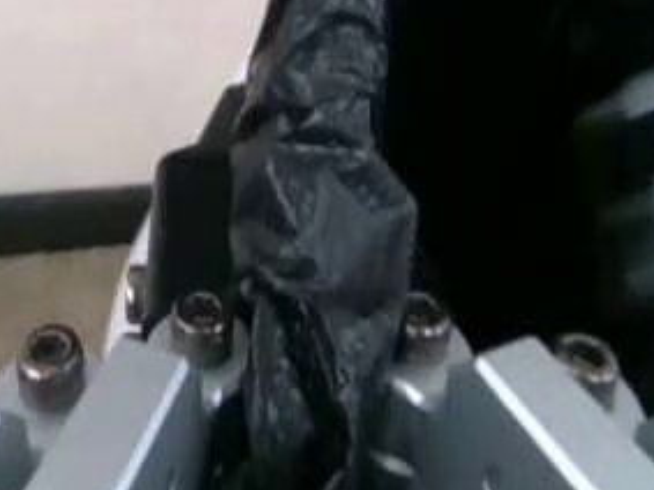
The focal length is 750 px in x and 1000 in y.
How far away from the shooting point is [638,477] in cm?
7.5

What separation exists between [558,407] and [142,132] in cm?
53.2

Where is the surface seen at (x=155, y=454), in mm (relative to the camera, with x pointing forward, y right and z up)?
(76, -17, -16)

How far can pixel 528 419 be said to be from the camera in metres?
0.079

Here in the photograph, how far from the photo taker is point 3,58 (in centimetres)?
47.2

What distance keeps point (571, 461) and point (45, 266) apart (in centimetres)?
58.9

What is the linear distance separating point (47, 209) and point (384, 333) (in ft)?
1.775

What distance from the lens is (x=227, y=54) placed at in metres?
0.565

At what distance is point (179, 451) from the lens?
0.273 ft

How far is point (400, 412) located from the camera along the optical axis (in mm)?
93

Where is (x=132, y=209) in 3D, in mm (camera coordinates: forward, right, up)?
(625, -166, 22)

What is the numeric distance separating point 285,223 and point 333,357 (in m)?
0.014

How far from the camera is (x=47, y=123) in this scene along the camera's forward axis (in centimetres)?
52.6

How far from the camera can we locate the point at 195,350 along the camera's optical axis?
0.307 ft

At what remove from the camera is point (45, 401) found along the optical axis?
0.087m

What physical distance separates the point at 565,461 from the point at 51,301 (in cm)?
57.1

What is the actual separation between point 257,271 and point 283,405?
0.013 meters

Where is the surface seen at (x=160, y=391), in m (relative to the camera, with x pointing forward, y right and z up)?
(0.079, -0.018, -0.012)
